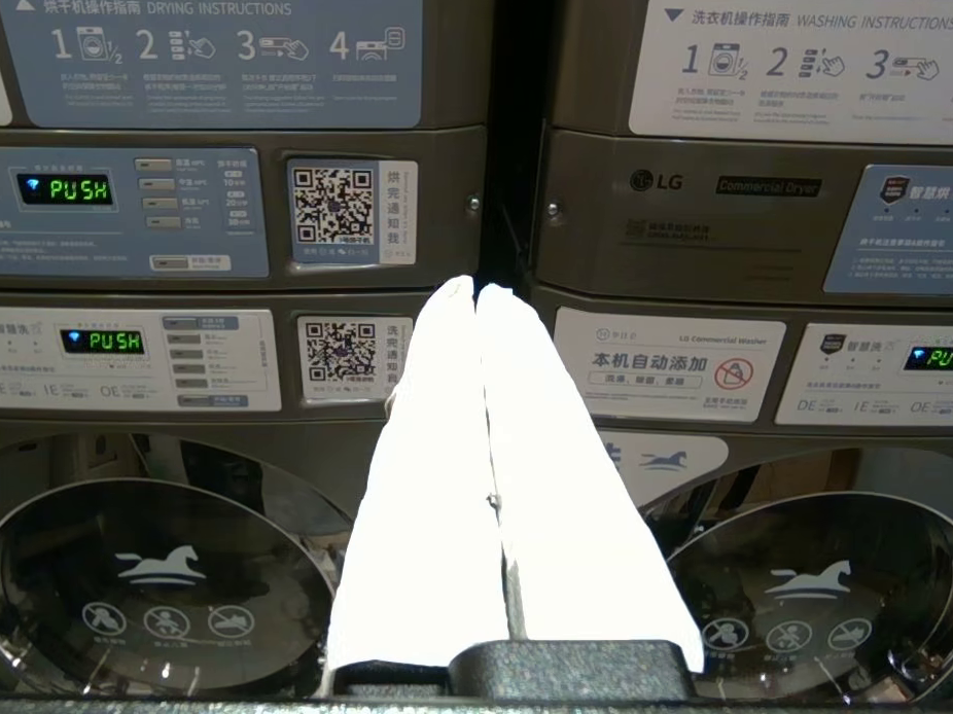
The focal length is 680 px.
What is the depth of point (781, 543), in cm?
72.0
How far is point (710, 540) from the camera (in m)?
0.712
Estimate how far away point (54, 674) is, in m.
0.862
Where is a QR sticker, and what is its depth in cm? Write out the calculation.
Position in the image: (332, 190)
Edges: (293, 205), (374, 205)
Size in pixels = 374 - 293 = 81 px
Actual size ≈ 6.3 cm
Depth = focal length × actual size / size in pixels = 680 × 6.3 / 81 = 52.9 cm
